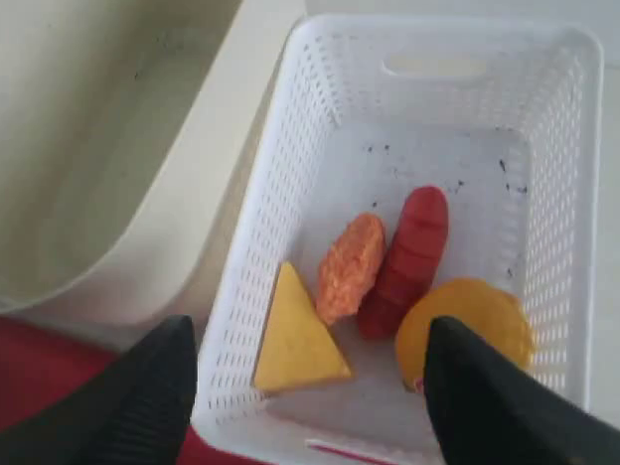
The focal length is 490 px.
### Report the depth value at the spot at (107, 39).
350 mm.

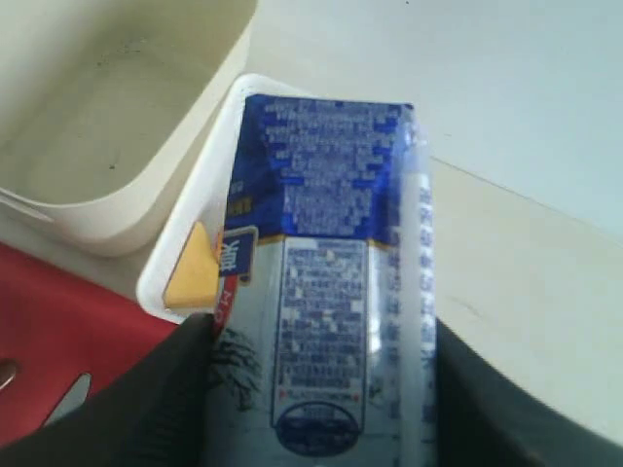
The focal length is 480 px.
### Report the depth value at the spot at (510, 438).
68 mm.

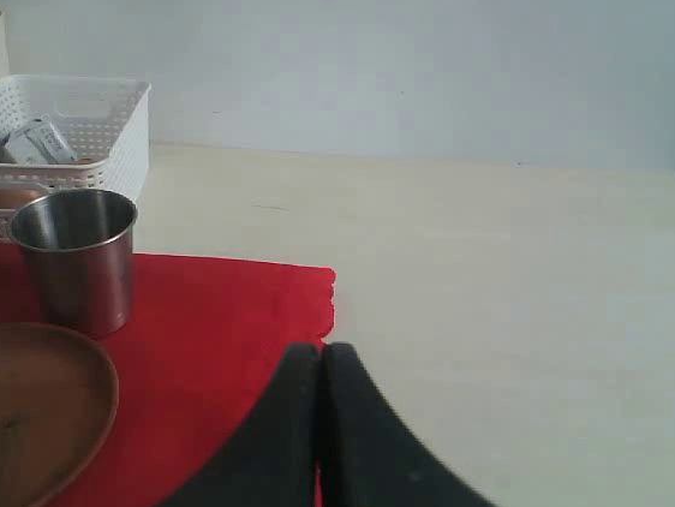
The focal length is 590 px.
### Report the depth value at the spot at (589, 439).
370 mm.

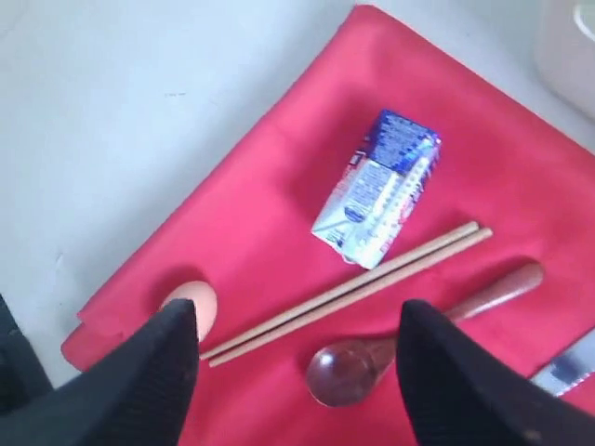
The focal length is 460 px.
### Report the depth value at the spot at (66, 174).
470 mm.

